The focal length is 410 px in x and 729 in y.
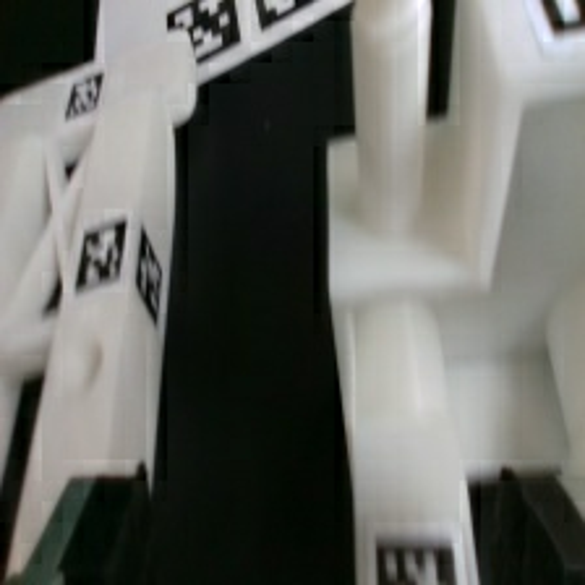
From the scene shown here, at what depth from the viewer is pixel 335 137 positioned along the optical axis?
0.706 ft

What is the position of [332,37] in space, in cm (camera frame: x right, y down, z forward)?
(2.2, -8.4, 24.6)

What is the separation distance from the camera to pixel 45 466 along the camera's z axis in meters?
0.140

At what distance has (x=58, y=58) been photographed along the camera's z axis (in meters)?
0.302

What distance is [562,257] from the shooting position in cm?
11.2

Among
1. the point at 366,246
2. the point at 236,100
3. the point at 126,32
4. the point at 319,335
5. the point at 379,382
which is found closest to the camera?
the point at 366,246

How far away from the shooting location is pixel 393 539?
0.109m

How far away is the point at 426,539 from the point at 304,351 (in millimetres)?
75

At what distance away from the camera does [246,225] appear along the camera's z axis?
0.671 feet

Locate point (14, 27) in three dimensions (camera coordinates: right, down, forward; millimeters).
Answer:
(-231, -120, 336)

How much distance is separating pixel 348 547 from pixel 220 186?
0.125 m

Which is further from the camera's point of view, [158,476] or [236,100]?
[236,100]

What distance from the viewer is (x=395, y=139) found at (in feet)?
0.269

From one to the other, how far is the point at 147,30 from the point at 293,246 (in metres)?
0.170

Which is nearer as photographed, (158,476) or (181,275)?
(158,476)

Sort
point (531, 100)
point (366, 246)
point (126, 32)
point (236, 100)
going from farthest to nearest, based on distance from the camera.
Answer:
point (126, 32), point (236, 100), point (366, 246), point (531, 100)

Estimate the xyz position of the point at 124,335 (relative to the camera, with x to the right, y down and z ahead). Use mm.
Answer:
(-65, 10, 157)

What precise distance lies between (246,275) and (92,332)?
6.6cm

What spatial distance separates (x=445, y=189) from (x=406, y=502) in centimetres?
4.8

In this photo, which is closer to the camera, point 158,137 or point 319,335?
point 319,335

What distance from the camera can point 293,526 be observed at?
14.7cm

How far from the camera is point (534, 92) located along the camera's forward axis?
6.7 centimetres

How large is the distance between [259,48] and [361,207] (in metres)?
0.179
